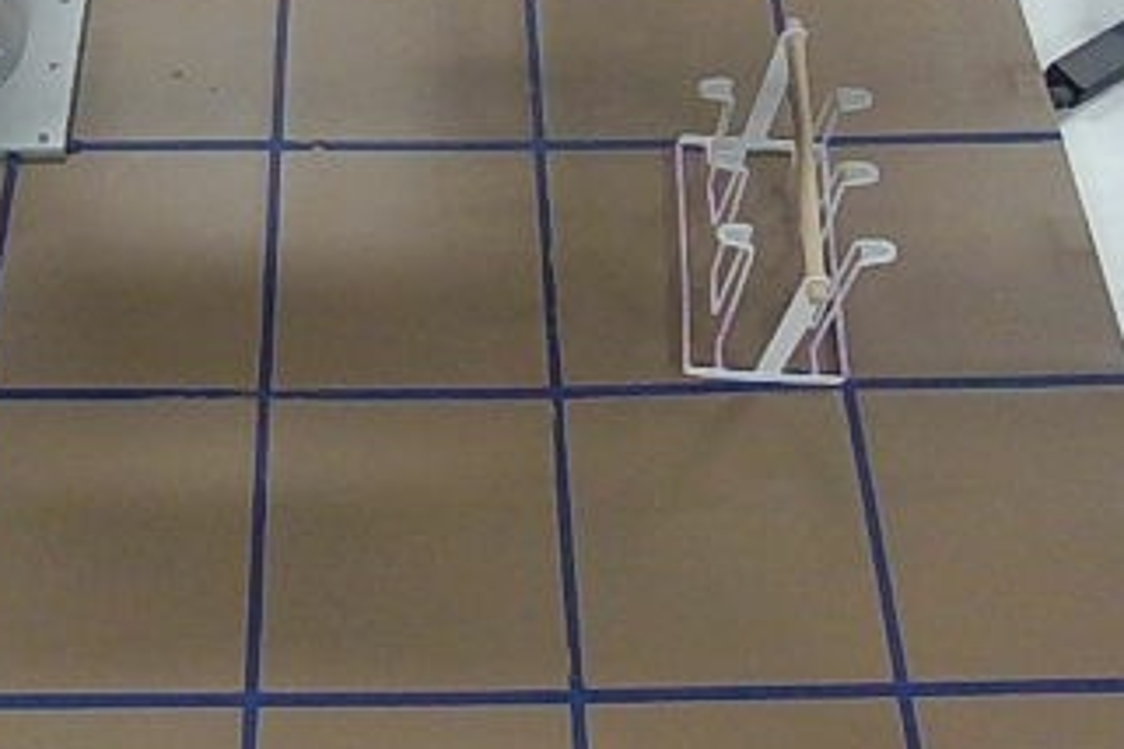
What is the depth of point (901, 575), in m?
0.98
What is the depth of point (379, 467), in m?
1.03
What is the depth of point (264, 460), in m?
1.03
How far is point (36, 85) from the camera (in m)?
1.20
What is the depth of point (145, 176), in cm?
116.5
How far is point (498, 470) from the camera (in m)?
1.03
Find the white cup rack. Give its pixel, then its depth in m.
(768, 271), 1.107 m
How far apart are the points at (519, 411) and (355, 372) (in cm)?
13.9
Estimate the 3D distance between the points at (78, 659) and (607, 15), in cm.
74.3
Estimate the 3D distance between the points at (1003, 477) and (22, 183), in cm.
86.1
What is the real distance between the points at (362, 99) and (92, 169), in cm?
25.4
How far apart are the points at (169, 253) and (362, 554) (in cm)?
31.3
